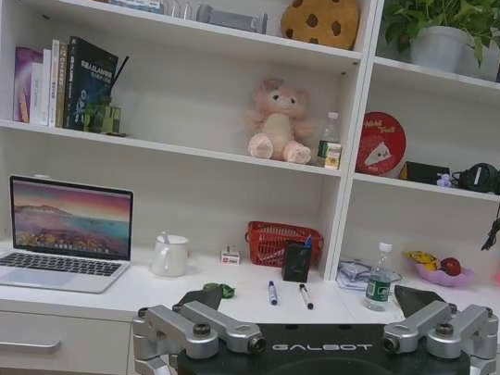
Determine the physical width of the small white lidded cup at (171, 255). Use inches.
Approx. 3 in
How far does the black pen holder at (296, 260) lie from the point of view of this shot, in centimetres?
Approx. 107 cm
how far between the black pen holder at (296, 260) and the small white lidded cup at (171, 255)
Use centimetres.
Approx. 35 cm
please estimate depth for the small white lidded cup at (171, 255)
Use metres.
Approx. 0.95 m
